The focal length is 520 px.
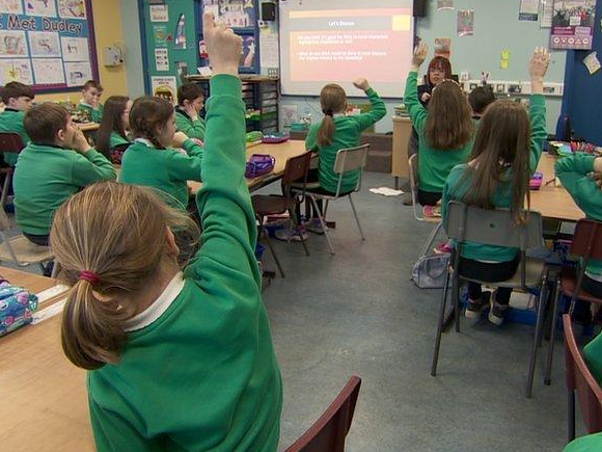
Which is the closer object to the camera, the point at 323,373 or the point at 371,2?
the point at 323,373

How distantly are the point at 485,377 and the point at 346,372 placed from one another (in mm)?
647

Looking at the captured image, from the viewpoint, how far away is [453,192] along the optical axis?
2382 mm

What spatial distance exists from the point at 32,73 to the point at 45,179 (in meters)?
4.87

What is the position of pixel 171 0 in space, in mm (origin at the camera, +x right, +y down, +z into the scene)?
(-1803, -3187, 7401)

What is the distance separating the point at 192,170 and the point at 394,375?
142cm

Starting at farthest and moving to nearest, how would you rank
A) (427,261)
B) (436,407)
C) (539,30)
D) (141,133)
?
(539,30) → (427,261) → (141,133) → (436,407)

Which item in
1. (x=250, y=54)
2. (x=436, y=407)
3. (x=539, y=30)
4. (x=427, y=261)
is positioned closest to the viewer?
(x=436, y=407)

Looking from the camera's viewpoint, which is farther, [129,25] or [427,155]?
[129,25]

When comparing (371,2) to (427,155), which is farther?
(371,2)

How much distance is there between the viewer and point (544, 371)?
7.74 ft

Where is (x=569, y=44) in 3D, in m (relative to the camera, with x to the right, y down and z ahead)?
(2.97, -2.01, 5.39)

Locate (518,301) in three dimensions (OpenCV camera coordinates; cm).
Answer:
(124, 43, 286)

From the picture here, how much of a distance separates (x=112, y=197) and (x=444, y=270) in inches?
106

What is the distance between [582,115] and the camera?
18.5 ft

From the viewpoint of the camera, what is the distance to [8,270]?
5.99 feet

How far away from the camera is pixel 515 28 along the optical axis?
5.59m

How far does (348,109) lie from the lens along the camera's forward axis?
14.2 ft

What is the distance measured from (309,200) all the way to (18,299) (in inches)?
114

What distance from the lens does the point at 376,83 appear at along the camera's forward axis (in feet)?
21.0

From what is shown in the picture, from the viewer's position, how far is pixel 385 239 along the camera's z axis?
4120 mm

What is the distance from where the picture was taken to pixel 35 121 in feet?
8.52

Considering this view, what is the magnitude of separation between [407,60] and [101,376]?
235 inches
